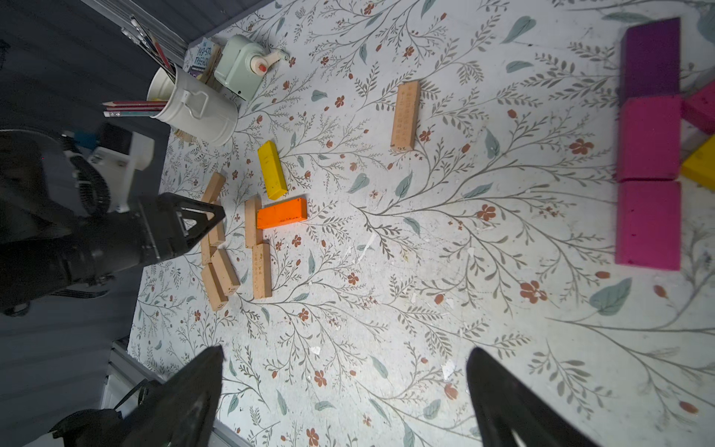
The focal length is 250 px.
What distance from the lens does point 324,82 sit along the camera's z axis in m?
0.390

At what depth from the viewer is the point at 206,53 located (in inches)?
21.18

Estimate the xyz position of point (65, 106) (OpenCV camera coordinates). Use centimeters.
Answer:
(-60.3, -22.5, 53.7)

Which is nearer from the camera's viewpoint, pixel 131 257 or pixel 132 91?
pixel 131 257

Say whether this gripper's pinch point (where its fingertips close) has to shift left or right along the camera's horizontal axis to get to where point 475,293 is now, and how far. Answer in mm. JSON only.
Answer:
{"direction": "right", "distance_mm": 126}

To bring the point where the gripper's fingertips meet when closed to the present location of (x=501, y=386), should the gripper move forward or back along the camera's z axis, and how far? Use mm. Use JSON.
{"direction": "back", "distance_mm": 20}

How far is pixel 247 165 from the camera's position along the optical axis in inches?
17.85

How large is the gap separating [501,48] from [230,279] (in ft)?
1.515

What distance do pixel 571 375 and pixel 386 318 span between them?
161 millimetres

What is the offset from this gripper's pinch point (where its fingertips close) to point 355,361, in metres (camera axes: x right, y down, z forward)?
(0.010, 0.106, 0.200)

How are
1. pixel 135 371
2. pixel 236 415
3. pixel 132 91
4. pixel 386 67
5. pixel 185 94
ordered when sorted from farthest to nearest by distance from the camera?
1. pixel 132 91
2. pixel 135 371
3. pixel 185 94
4. pixel 236 415
5. pixel 386 67

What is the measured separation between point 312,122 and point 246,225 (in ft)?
0.612

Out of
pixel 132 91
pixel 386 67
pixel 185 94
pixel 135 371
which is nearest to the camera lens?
pixel 386 67

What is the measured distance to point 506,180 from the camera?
0.247m

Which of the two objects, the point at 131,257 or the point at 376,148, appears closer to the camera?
the point at 131,257

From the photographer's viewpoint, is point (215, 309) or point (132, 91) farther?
point (132, 91)

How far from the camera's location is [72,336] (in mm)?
541

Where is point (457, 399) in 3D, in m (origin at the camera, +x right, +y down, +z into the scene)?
(0.106, 0.160, 0.239)

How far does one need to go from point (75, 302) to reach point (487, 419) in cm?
78.5

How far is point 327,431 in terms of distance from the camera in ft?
0.982

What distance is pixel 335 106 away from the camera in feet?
1.219

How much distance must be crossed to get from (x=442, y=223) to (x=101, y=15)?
0.848 m

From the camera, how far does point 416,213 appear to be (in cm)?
28.7

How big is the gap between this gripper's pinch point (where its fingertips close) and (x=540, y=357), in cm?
21.2

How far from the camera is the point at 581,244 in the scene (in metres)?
0.212

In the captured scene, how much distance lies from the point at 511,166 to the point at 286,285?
30.9 cm

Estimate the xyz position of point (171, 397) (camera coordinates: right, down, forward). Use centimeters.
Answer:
(-4.9, 4.7, 7.0)
